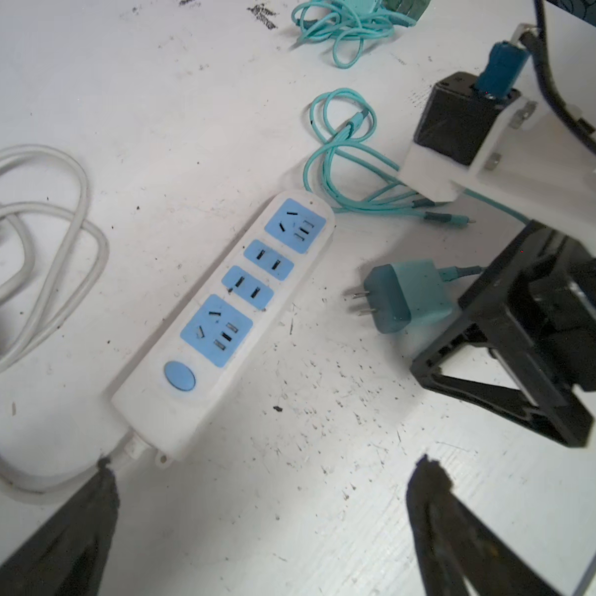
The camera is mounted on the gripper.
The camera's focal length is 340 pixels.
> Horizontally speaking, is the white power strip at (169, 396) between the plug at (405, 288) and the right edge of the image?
no
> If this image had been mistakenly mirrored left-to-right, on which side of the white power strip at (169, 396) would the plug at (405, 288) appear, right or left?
left
